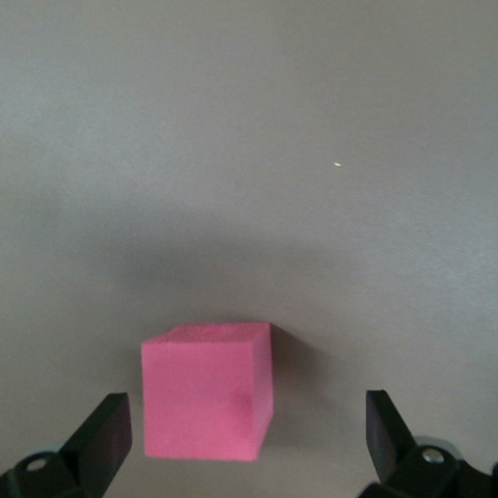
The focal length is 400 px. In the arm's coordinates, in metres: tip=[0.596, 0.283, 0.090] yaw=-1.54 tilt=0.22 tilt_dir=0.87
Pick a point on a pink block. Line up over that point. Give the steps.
Pink block: pixel (209, 370)
Spot straight below the gripper: (281, 348)
Offset right in the image ≈ -0.028 m
Offset up in the image ≈ 0.001 m
Image right, in the arm's axes = (cos(yaw), sin(yaw)) = (cos(-1.54), sin(-1.54)) = (0.031, -1.000)
Image up, in the arm's axes = (-sin(yaw), cos(yaw)) = (1.000, 0.031)
Move = offset right × image right + offset up × image up = -0.028 × (0.031, -1.000) + 0.001 × (1.000, 0.031) = (0.000, 0.028) m
Goal = tip + move = (0.596, 0.283) + (0.000, 0.028) = (0.596, 0.311) m
Distance to move = √(0.000² + 0.028²) = 0.028 m
Lined up already (within 0.02 m)? 0.028 ≥ 0.02, so no
